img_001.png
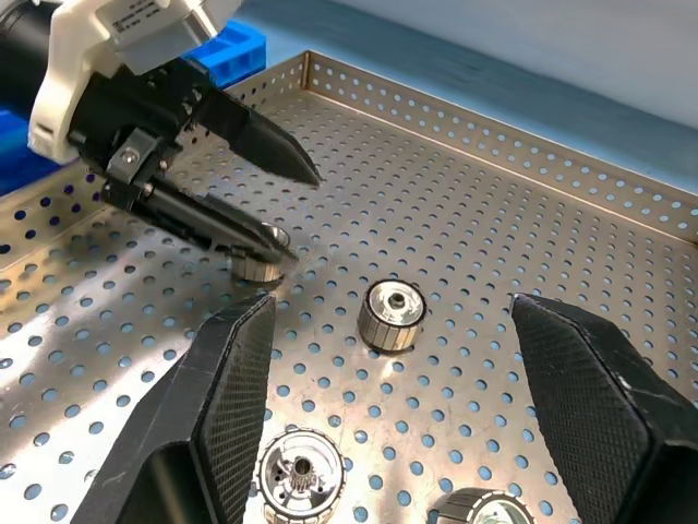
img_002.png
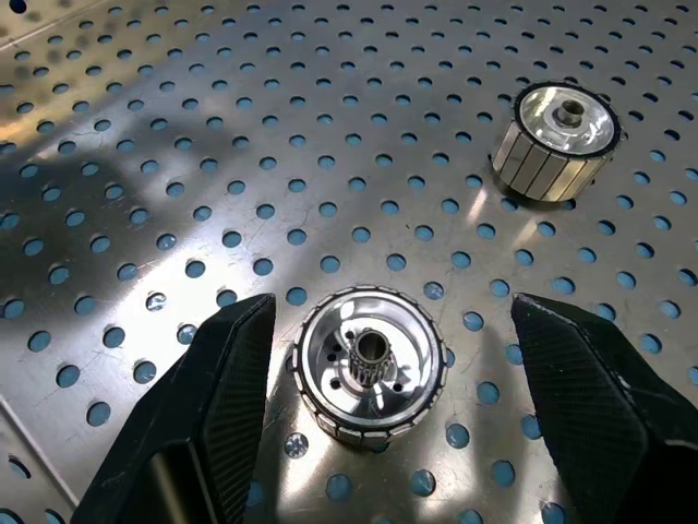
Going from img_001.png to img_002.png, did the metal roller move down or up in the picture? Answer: Up.
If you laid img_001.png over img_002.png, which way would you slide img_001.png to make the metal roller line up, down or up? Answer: Up.
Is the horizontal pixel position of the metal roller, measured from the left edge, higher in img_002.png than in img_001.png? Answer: Yes.
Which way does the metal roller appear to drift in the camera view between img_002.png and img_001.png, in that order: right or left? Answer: Left.
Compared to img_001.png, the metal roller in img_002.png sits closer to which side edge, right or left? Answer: Right.
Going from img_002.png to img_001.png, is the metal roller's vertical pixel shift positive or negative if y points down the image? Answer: Positive.
